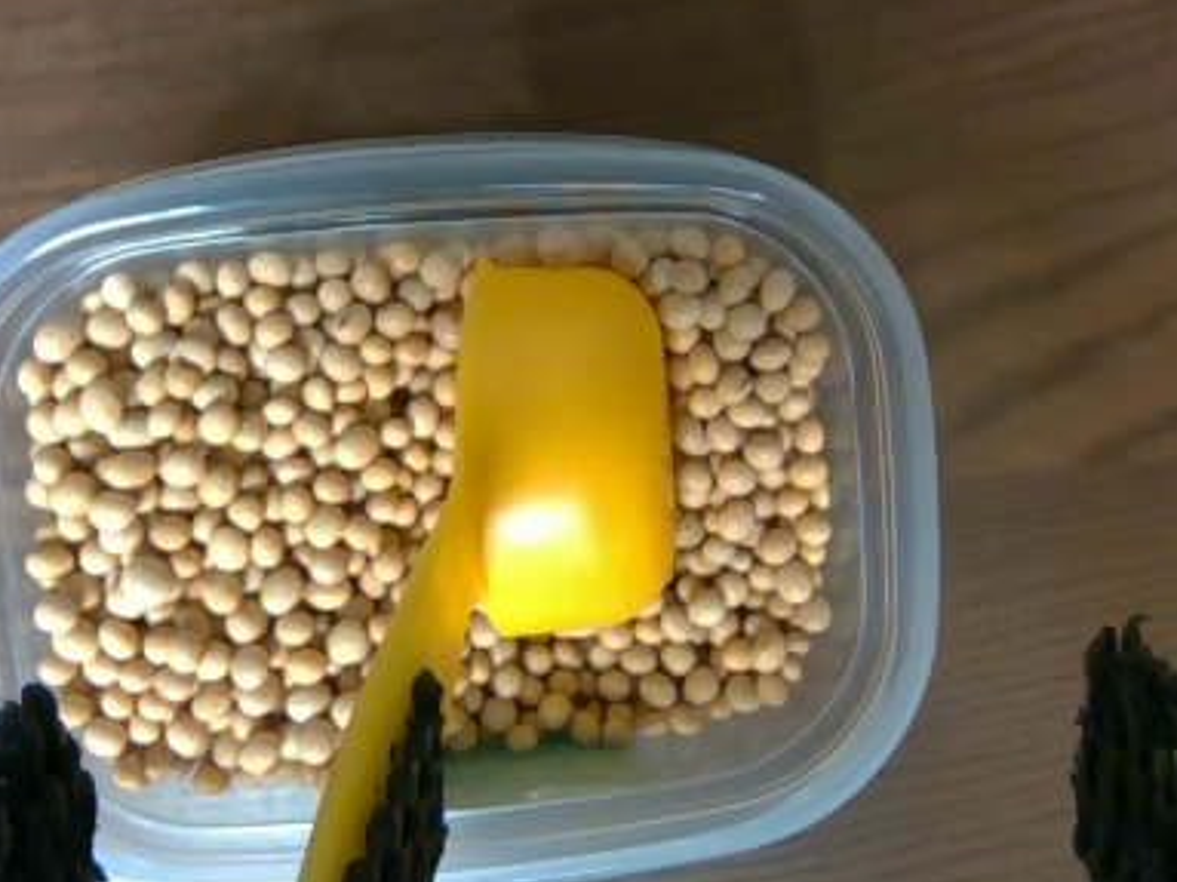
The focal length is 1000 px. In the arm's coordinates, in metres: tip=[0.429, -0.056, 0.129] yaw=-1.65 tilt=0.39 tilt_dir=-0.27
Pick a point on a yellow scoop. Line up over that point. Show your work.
Yellow scoop: pixel (551, 536)
Spot straight below the gripper: (525, 616)
Offset right in the image: about 0.004 m
Offset up in the image: about 0.013 m
Image right, in the arm's axes = (cos(yaw), sin(yaw)) = (cos(-1.65), sin(-1.65)) = (-0.079, -0.997)
Image up, in the arm's axes = (-sin(yaw), cos(yaw)) = (0.997, -0.079)
Move = offset right * image right + offset up * image up = 0.004 * (-0.079, -0.997) + 0.013 * (0.997, -0.079) = (0.013, -0.005) m
New position = tip + move = (0.429, -0.056) + (0.013, -0.005) = (0.442, -0.061) m
Distance to move = sqrt(0.013^2 + (-0.005)^2) = 0.014 m
Lined up before moving (within 0.02 m)? 0.014 < 0.02, so yes
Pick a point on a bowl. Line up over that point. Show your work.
Bowl: pixel (573, 815)
Spot straight below the gripper: (525, 616)
Offset right in the image: about 0.009 m
Offset up in the image: about -0.037 m
Image right, in the arm's axes = (cos(yaw), sin(yaw)) = (cos(-1.65), sin(-1.65)) = (-0.079, -0.997)
Image up, in the arm's axes = (-sin(yaw), cos(yaw)) = (0.997, -0.079)
Move = offset right * image right + offset up * image up = 0.009 * (-0.079, -0.997) + (-0.037) * (0.997, -0.079) = (-0.038, -0.006) m
New position = tip + move = (0.429, -0.056) + (-0.038, -0.006) = (0.391, -0.062) m
Distance to move = sqrt((-0.038)^2 + (-0.006)^2) = 0.038 m
Lined up before moving (within 0.02 m)? 0.038 >= 0.02, so no
